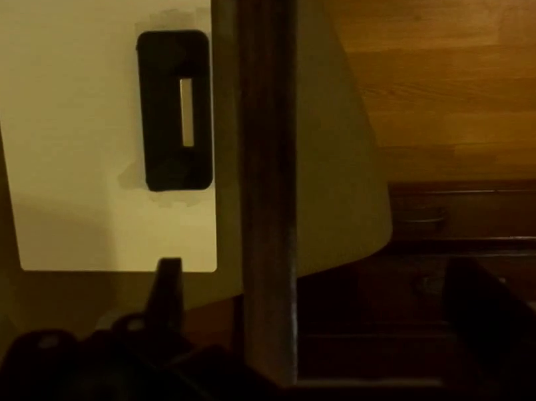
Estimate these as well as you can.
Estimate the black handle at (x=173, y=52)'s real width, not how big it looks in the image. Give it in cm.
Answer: 5.9 cm
